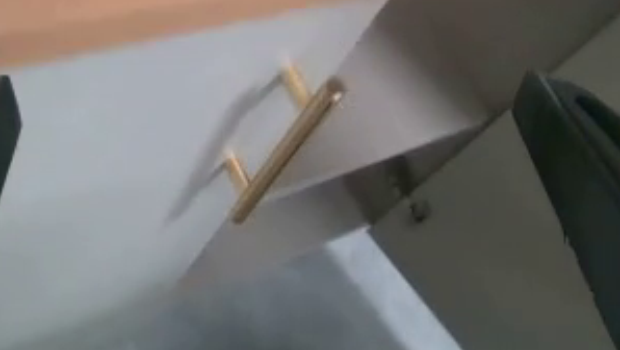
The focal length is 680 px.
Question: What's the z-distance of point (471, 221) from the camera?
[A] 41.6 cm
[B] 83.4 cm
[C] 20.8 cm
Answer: [B] 83.4 cm

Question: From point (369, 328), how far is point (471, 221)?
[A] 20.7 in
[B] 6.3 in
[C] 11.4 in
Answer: [C] 11.4 in

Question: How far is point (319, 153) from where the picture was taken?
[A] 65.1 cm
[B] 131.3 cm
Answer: [A] 65.1 cm

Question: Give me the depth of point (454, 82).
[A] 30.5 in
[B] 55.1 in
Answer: [A] 30.5 in

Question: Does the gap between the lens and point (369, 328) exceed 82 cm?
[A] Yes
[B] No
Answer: [A] Yes

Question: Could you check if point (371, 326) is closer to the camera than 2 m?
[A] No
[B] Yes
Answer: [B] Yes

